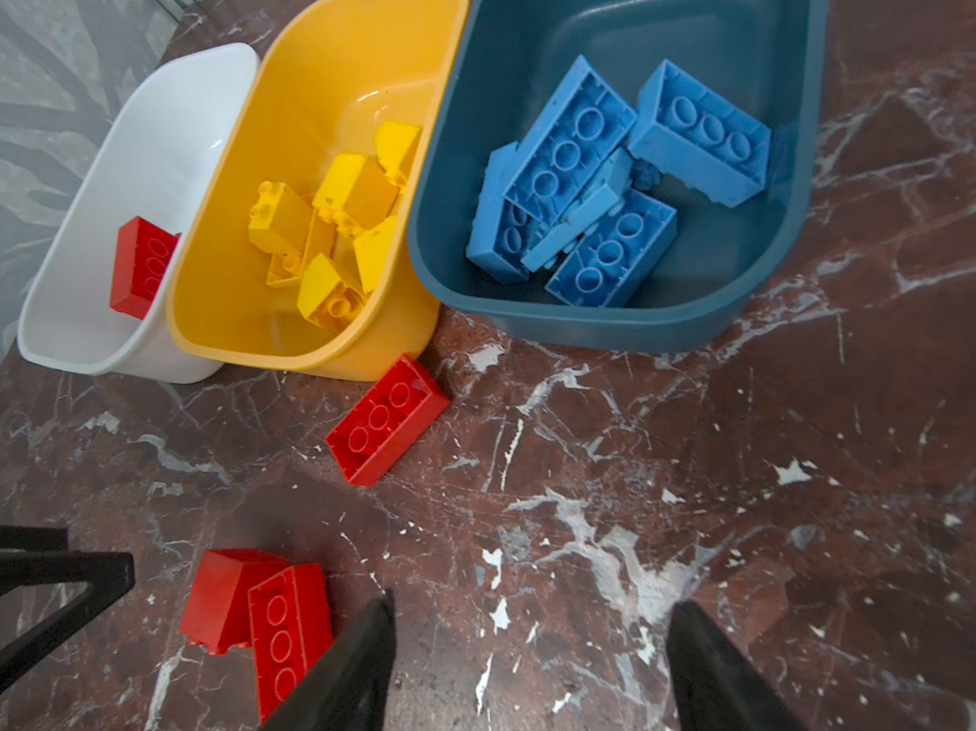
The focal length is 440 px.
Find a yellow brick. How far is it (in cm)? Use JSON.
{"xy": [354, 198], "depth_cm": 28.0}
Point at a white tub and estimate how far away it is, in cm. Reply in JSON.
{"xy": [156, 158], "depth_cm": 38.0}
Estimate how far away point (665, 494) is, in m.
0.196
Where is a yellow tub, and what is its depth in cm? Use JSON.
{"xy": [358, 61], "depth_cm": 32.7}
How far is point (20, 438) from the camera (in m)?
0.395
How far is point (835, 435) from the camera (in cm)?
18.0
